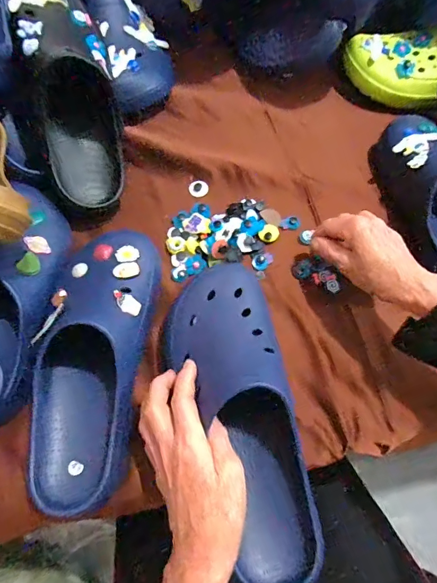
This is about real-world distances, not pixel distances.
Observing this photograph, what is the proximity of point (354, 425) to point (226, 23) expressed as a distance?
0.57 meters

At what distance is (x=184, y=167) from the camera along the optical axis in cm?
54.6

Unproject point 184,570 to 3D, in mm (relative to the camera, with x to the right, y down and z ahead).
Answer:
(-24, 197, 294)

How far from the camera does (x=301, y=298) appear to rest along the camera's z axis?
470 mm

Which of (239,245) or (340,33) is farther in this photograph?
(340,33)

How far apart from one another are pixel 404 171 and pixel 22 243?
1.482 ft

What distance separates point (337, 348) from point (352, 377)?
0.116 feet

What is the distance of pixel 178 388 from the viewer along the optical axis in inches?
14.00

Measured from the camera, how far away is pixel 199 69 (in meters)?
0.64

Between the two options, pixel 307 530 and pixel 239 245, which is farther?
pixel 239 245

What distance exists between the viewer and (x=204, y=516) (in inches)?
11.87

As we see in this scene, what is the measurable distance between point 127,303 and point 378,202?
35.1 centimetres

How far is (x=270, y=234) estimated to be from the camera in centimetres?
49.9

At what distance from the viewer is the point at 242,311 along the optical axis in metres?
0.40

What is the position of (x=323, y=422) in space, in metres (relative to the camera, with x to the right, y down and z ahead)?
(0.105, 0.131, 0.408)

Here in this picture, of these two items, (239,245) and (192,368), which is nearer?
(192,368)

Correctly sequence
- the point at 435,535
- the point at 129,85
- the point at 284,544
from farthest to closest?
the point at 435,535 → the point at 129,85 → the point at 284,544

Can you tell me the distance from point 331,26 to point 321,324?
412 millimetres

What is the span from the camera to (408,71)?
1.837 feet

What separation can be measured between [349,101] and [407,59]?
92mm

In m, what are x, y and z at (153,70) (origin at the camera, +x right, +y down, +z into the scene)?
(-0.094, -0.318, 0.574)

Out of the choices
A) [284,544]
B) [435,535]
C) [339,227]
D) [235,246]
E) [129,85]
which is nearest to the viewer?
[284,544]

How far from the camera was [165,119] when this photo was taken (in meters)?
0.59
